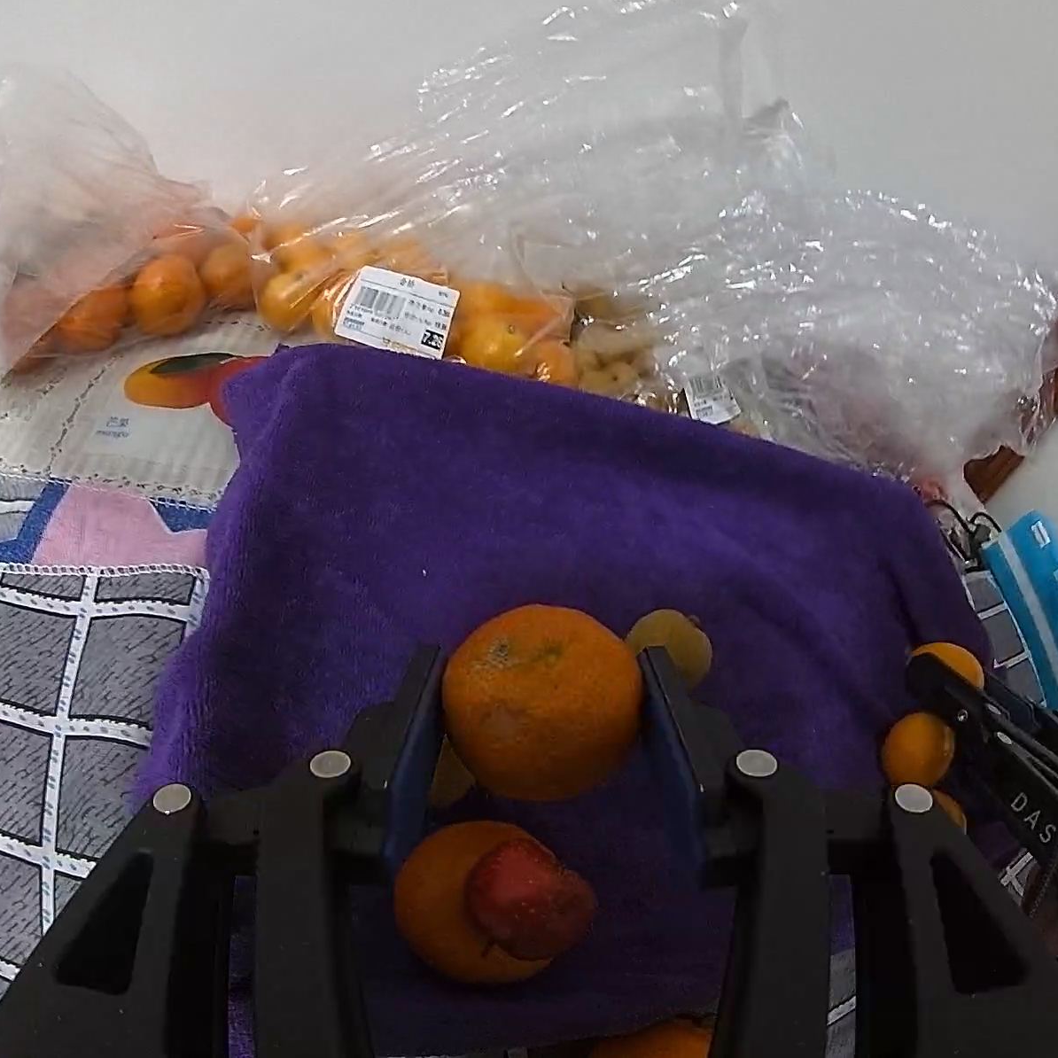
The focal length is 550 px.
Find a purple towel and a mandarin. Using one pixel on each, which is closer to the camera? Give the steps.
Purple towel: pixel (552, 509), depth ≈ 20.7 cm
Mandarin: pixel (540, 697), depth ≈ 9.4 cm
Comparison: 9.4 < 20.7
Answer: mandarin
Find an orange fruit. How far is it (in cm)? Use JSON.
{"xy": [433, 906], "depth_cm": 8.7}
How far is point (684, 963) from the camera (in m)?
0.111
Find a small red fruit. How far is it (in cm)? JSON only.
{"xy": [528, 886], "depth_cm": 7.7}
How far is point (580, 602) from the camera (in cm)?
18.6
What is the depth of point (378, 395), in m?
0.182
